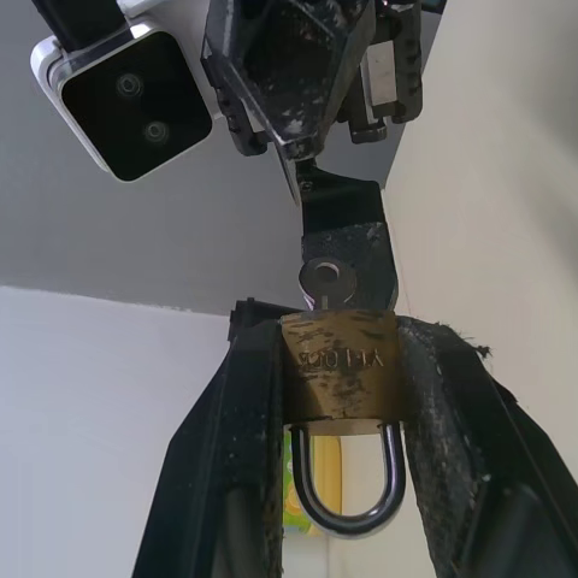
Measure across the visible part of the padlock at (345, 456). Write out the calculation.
True size ≈ 4.1 cm
Edges: (344, 309), (347, 536)
Size in pixels = √((347 - 344)² + (536 - 309)²) = 227 px
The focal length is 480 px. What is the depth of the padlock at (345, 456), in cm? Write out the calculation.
Depth = focal length × true size / size in pixels = 480 × 4.1 / 227 = 8.7 cm
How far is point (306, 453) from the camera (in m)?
0.088
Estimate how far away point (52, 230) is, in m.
0.820
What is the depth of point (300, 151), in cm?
9.5
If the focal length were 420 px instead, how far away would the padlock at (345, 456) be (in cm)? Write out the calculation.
Depth = focal length × true size / size in pixels = 420 × 4.1 / 227 = 7.6 cm
